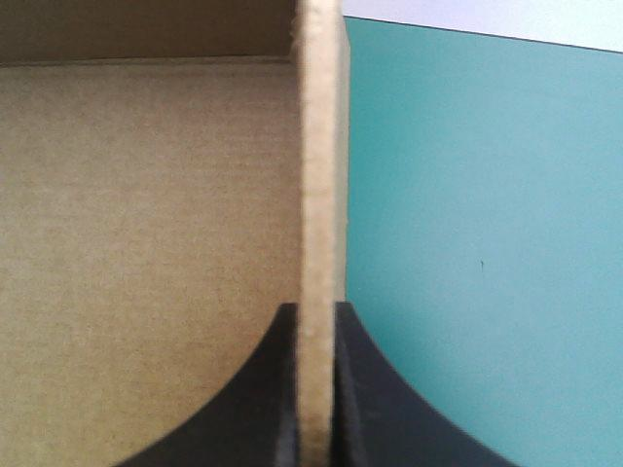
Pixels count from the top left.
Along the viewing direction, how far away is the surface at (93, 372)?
Its depth is about 6.8 inches.

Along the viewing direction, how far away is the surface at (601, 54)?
Its depth is about 16.2 inches.

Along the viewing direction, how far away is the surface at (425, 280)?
Its depth is about 15.1 inches.

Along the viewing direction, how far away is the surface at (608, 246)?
Its depth is about 14.2 inches.

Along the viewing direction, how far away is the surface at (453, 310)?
Its depth is about 14.6 inches.

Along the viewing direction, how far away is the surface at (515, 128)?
Its depth is about 16.1 inches.

